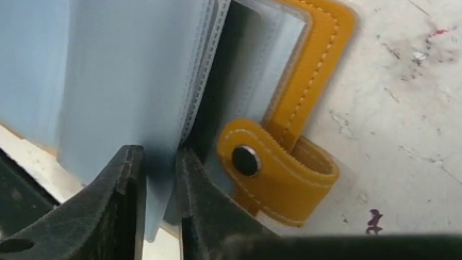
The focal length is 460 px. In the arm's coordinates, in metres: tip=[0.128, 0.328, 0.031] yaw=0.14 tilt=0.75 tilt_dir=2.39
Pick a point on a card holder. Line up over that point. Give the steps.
Card holder: pixel (121, 41)
Spot straight below the gripper: (170, 148)
Gap right in the picture ≈ -0.018 m
Gap up in the picture ≈ 0.035 m
Picture right, in the arm's axes = (cos(yaw), sin(yaw)) = (cos(0.14), sin(0.14)) = (0.990, 0.140)
Picture up, in the arm's axes = (-sin(yaw), cos(yaw)) = (-0.140, 0.990)
Move = gap right × picture right + gap up × picture up = -0.018 × (0.990, 0.140) + 0.035 × (-0.140, 0.990) = (-0.023, 0.032) m
Target = tip + move = (0.128, 0.328) + (-0.023, 0.032) = (0.105, 0.360) m
Distance to move = √((-0.023)² + 0.032²) = 0.039 m
Already lined up (within 0.02 m)? 0.039 ≥ 0.02, so no
